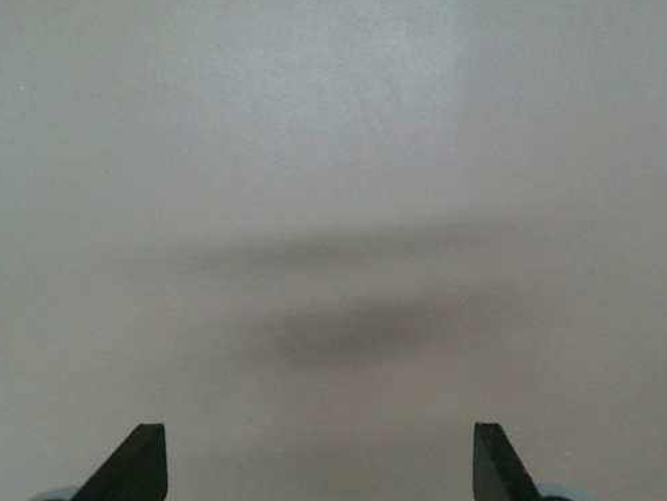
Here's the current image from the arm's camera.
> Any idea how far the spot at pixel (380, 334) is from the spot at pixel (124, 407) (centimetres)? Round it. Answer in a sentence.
Measured in 3D, the distance from the spot at pixel (380, 334) to the spot at pixel (124, 407) is 26cm.
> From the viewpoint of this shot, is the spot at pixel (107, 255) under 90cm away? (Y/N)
Y
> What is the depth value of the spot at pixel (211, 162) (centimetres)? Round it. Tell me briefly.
The scene depth at the spot at pixel (211, 162) is 47cm.
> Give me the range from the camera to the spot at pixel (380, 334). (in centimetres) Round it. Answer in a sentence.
The distance from the camera to the spot at pixel (380, 334) is 50cm.
